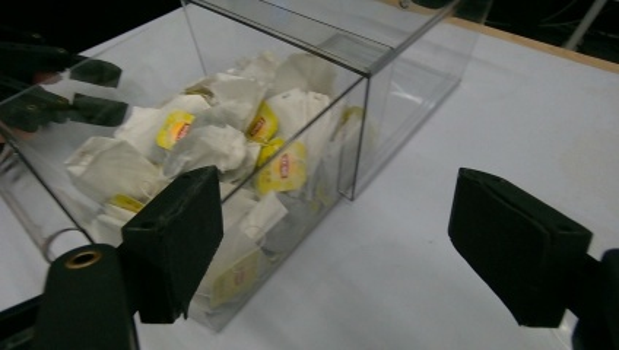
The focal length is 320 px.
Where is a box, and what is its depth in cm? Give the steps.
Pixel: (282, 91)
Opposite edges: (160, 19), (337, 201)
Size in the image = sqrt((337 - 160)**2 + (201 - 19)**2) = 254 px
Physical size ~ 17.2 cm
Depth = focal length * physical size / size in the image = 320 * 17.2 / 254 = 21.7 cm
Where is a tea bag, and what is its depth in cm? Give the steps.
Pixel: (110, 171)
Opposite edges: (92, 199), (135, 150)
Size in the image = sqrt((135 - 92)**2 + (199 - 150)**2) = 65 px
Physical size ~ 3.7 cm
Depth = focal length * physical size / size in the image = 320 * 3.7 / 65 = 18.2 cm
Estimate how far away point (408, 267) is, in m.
0.203
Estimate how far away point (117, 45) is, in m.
0.199
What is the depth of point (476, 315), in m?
0.184
